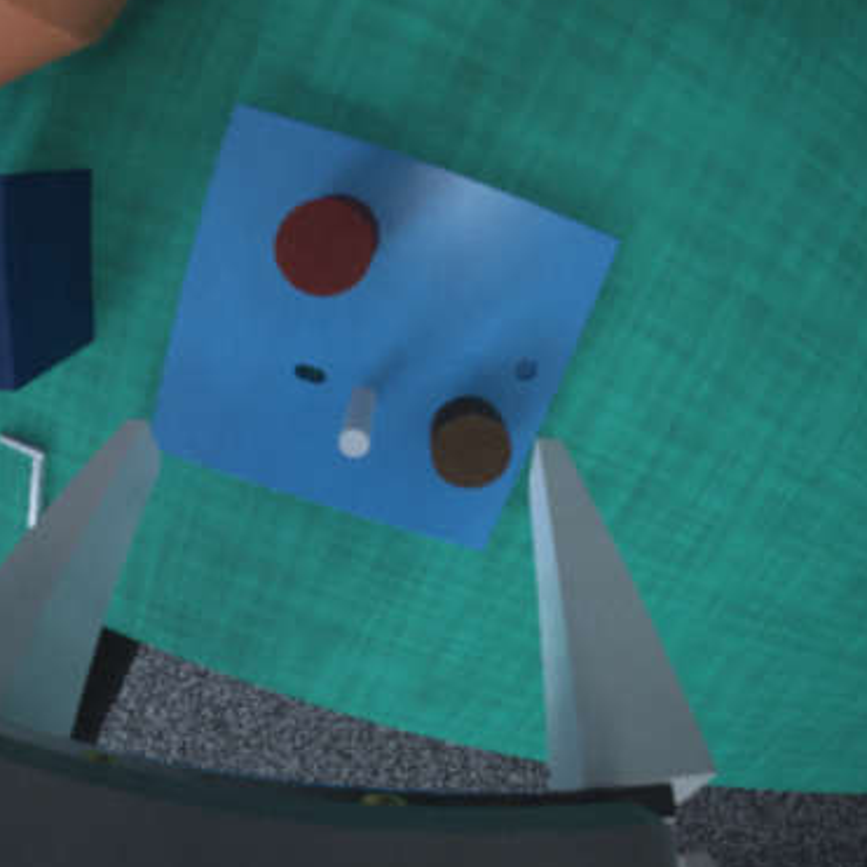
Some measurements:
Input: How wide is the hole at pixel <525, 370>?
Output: Around 0.7 cm.
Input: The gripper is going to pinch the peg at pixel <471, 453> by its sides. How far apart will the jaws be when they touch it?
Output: Around 2.5 cm.
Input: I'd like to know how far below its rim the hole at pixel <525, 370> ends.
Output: Around 0.4 cm.
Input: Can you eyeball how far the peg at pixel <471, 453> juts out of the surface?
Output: Around 1.6 cm.
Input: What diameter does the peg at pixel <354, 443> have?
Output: Around 0.8 cm.
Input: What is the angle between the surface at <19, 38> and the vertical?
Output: Around 23°.
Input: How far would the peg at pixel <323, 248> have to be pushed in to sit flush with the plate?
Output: Around 3.3 cm.
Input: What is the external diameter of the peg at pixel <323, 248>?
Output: Around 2.5 cm.
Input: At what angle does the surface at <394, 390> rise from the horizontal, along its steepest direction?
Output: Around 0°.
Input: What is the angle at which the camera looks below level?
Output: Around 67°.
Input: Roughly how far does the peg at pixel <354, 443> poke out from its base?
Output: Around 3.5 cm.
